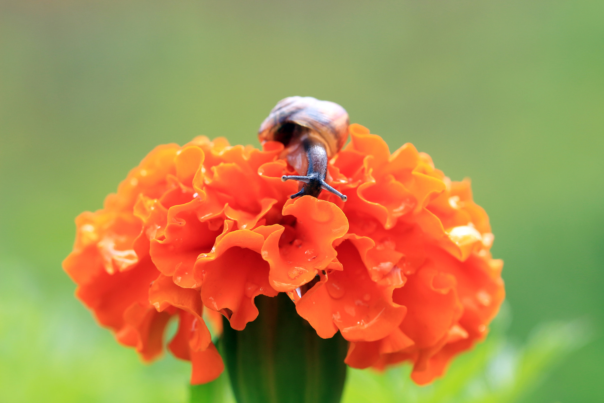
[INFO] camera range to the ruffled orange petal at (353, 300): 72 mm
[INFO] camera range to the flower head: 72 mm
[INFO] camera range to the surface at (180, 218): 73 mm
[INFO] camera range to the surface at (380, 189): 77 mm
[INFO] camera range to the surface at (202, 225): 74 mm
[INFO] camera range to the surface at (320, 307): 69 mm
